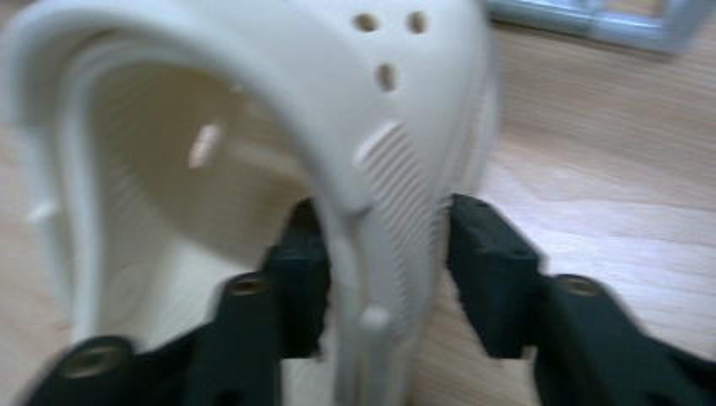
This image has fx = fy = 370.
In this image, the depth of the clog located at (279, 83) is roughly 2.5 inches.
The z-distance from the camera to the spot at pixel (385, 198) is 2.8 inches.
Out of the spot at pixel (244, 286) and the spot at pixel (483, 163), closest to the camera is the spot at pixel (244, 286).
